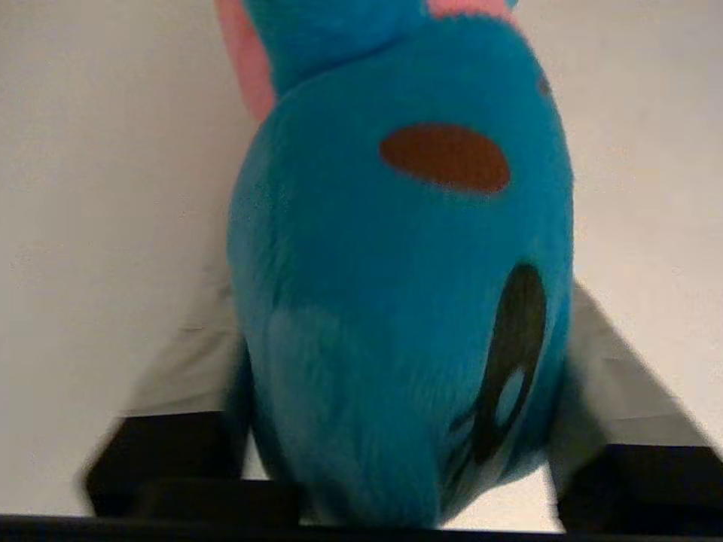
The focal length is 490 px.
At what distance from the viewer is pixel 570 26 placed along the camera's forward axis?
259 millimetres

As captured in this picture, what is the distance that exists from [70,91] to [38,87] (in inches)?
0.44

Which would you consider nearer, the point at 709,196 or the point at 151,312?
the point at 151,312

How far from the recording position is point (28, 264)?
0.155 m

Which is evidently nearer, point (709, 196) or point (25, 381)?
point (25, 381)

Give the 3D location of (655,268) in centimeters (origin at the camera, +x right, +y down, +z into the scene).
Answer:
(13.6, -0.1, 23.0)

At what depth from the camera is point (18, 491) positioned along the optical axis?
138mm

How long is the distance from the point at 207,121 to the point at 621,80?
8.31 inches

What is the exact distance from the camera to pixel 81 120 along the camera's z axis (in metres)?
0.172

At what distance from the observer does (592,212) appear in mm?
228

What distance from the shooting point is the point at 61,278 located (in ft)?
0.513

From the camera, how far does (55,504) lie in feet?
0.461

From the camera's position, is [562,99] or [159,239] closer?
[159,239]

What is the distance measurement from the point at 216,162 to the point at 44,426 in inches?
4.11

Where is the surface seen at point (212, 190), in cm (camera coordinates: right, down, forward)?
(-5.5, -3.0, 17.9)

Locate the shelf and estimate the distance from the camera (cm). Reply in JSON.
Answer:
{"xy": [15, 226], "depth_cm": 15.6}

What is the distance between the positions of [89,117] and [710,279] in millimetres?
279

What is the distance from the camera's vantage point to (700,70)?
27.9cm
